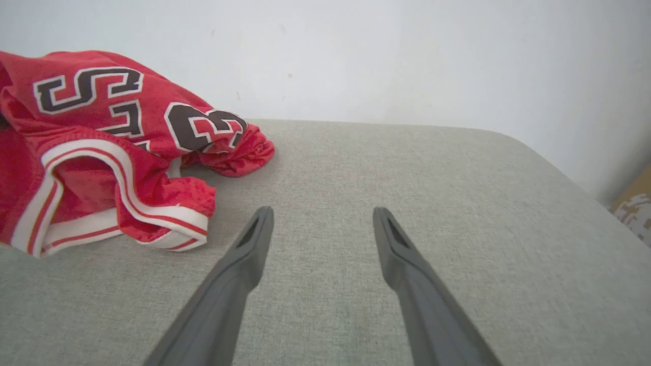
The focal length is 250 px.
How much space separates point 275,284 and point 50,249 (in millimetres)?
185

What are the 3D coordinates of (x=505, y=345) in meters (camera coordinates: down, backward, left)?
(0.092, -0.154, -0.114)

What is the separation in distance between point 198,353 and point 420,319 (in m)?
0.055

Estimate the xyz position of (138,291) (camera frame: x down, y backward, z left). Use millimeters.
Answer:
(64, -173, 133)

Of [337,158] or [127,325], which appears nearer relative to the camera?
[127,325]

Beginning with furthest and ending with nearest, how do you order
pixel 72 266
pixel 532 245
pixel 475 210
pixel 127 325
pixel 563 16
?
pixel 563 16, pixel 475 210, pixel 532 245, pixel 72 266, pixel 127 325

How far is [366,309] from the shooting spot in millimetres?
169

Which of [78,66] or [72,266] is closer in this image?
[78,66]

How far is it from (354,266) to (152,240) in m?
0.147

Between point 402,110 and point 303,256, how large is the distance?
19.23 inches

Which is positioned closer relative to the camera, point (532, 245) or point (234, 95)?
point (532, 245)

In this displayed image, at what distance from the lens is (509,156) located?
1.153 feet

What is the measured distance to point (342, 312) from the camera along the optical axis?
0.548 ft

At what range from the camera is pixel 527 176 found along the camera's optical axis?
1.012 ft

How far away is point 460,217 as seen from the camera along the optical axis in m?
0.237

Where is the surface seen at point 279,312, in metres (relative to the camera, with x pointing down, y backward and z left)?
(0.074, -0.166, 0.031)

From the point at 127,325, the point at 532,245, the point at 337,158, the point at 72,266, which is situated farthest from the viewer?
the point at 337,158

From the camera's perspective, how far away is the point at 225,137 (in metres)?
0.215

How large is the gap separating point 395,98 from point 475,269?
0.459 m

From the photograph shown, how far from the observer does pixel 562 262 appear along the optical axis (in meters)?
0.203

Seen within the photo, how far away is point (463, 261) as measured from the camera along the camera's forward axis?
0.199m

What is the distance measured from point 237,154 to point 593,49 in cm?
69.6

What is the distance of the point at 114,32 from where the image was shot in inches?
19.98
